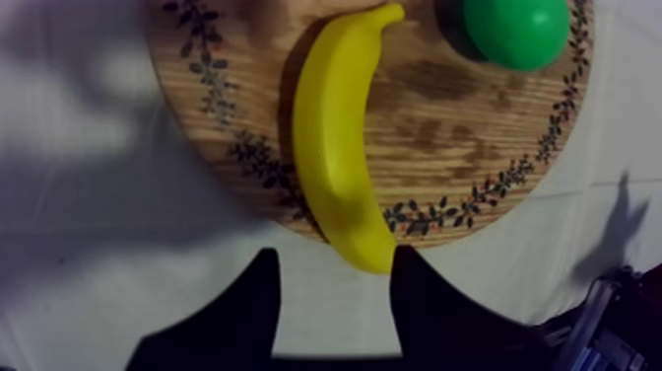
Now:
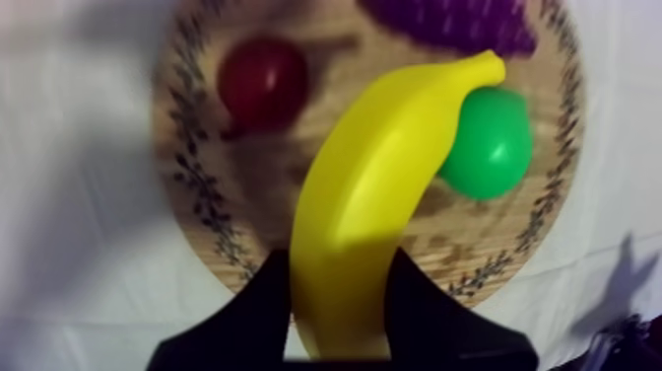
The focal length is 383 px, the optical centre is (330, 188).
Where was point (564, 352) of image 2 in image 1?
[566, 299]
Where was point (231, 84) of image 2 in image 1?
out of view
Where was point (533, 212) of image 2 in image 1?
[552, 117]
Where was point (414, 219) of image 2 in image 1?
[437, 101]
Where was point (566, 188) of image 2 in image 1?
[581, 100]
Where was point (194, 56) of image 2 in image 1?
out of view
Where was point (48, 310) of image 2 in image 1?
out of view
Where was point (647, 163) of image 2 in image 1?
[641, 102]
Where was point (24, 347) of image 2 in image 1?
out of view
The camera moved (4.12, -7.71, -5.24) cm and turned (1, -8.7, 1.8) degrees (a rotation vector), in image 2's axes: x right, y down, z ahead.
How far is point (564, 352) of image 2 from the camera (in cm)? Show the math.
In image 1: (566, 299)
Lens distortion: too large to triangulate
Depth ≈ 37.0 cm
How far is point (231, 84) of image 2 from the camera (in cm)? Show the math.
In image 1: out of view, so can't triangulate
Depth ≈ 21.1 cm
